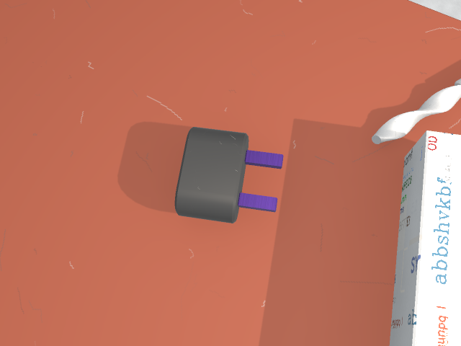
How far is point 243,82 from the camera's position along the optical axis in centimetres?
26.1

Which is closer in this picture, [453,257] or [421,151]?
[453,257]

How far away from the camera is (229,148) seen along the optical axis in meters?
0.226

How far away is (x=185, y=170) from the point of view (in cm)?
22.4

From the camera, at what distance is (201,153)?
0.743 ft

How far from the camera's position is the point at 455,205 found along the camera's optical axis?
0.643ft

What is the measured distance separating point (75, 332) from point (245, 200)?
4.04 inches

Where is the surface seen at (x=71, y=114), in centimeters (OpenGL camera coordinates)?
(-8.8, 3.2, -26.3)

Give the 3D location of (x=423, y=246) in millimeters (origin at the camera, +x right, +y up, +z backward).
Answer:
(78, -30, -192)

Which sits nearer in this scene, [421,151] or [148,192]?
[421,151]

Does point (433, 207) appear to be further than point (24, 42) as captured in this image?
No

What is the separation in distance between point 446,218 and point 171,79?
15.7cm

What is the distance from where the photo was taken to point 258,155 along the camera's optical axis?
0.767 feet

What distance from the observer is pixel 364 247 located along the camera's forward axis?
23.0 cm

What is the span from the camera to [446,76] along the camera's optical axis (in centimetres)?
25.3

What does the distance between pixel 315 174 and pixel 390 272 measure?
59mm

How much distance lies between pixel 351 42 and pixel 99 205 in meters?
0.163
